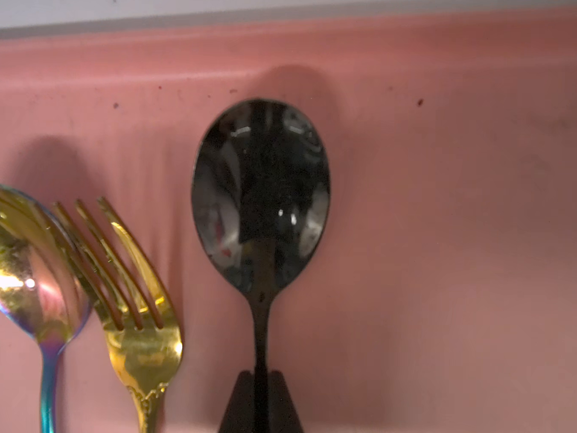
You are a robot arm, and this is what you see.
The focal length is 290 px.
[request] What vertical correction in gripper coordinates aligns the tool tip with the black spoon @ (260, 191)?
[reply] up 6.0 cm
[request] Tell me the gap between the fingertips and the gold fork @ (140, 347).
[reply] around 4.2 cm
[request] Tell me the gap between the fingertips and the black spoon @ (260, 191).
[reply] around 6.1 cm
